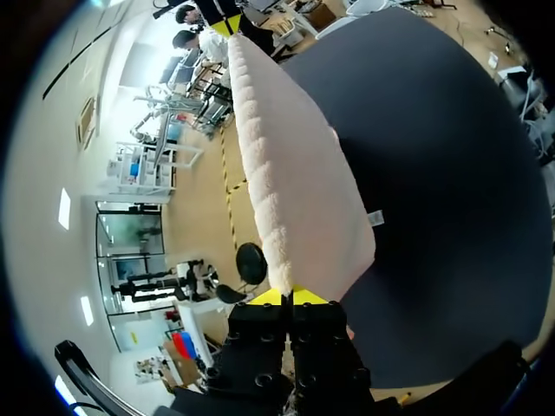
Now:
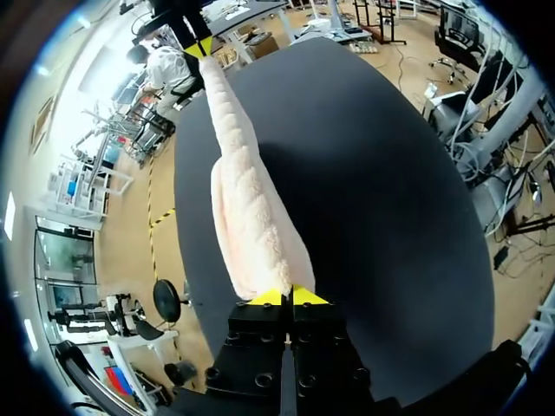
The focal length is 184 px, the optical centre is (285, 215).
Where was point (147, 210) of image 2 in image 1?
[223, 177]
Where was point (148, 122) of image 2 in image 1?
[213, 95]
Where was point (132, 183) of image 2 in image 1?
[202, 154]
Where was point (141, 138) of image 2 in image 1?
[207, 111]
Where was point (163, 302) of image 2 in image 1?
[246, 265]
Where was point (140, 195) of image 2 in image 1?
[212, 165]
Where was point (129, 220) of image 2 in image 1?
[202, 189]
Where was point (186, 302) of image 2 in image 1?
hidden
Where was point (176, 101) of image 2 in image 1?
hidden
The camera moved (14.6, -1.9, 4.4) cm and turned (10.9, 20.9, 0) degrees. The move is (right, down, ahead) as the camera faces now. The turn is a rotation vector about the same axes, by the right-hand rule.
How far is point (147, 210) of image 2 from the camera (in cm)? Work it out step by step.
Same point in image 1: (223, 177)
Lens distortion: too large to triangulate
Depth ≈ 175.1 cm
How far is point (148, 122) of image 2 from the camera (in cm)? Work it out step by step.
Same point in image 1: (213, 95)
Lens distortion: too large to triangulate
Depth ≈ 163.9 cm
